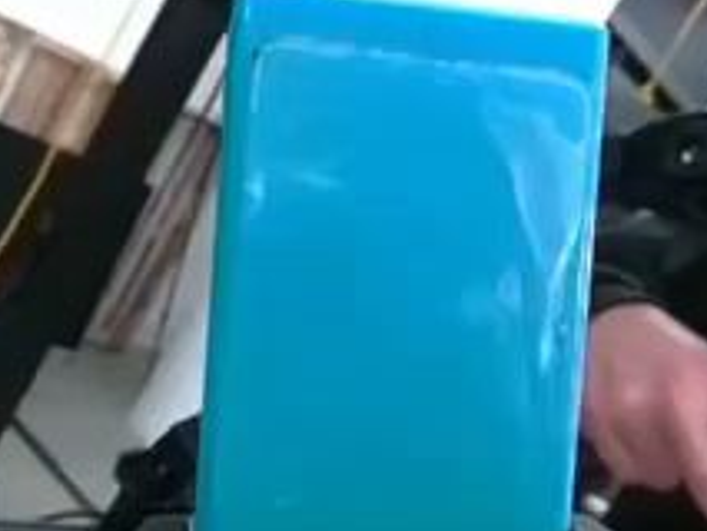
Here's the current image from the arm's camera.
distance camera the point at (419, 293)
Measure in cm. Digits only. 9.7
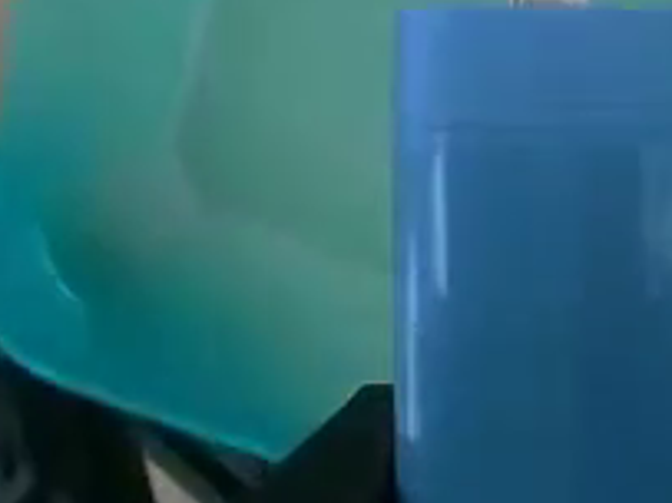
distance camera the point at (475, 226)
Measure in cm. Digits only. 7.9
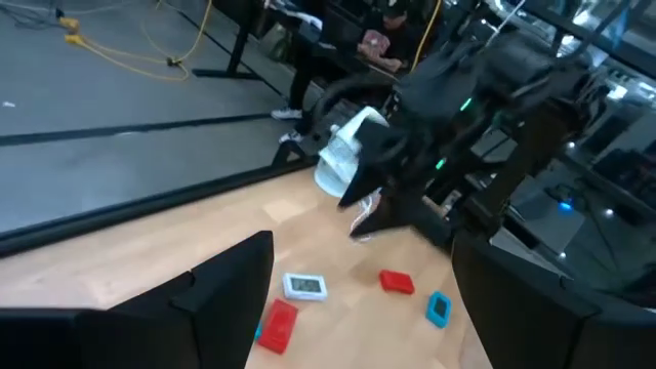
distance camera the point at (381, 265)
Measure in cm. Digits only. 63.0
